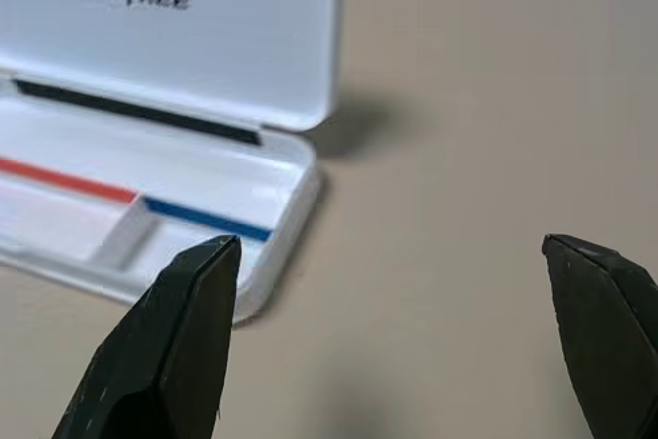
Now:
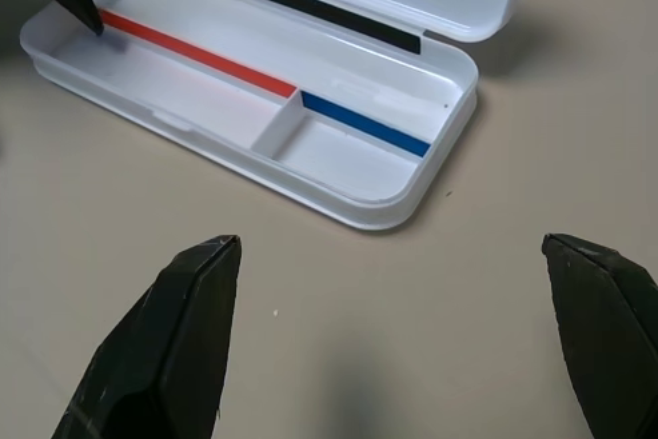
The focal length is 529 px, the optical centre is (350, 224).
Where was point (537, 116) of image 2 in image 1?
[378, 189]
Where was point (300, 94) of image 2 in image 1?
[142, 199]
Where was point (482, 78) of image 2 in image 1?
[321, 161]
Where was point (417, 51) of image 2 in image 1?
[255, 144]
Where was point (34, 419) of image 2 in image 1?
out of view
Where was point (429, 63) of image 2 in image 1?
[267, 154]
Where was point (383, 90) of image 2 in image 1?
[230, 184]
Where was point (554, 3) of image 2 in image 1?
[382, 87]
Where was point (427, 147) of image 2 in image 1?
[270, 233]
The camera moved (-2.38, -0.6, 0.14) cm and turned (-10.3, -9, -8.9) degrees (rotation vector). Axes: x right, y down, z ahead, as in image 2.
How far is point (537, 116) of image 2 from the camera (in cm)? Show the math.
Match in image 1: (378, 189)
Lens distortion: small
Corrected for the turn = (378, 189) rotated by (10.3, 9, 8.9) degrees = (478, 101)
Disparity in x = 478 - 537 = -59 px
Pixels from centre = 478 - 350 = 128 px
Depth = (focal length * move right - pixels from centre * move ahead) / disparity = (529 * (-2.38) - 128 * 0.14) / (-59) = (-1259.02 - 17.92) / (-59) = -1276.94 / (-59) = 21.6 cm
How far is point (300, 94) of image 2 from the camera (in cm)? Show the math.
Match in image 1: (142, 199)
Lens distortion: small
Corrected for the turn = (142, 199) rotated by (10.3, 9, 8.9) degrees = (242, 80)
Disparity in x = 242 - 300 = -58 px
Pixels from centre = 242 - 350 = -108 px
Depth = (focal length * move right - pixels from centre * move ahead) / disparity = (529 * (-2.38) - (-108) * 0.14) / (-58) = (-1259.02 - (-15.12)) / (-58) = -1243.9 / (-58) = 21.4 cm
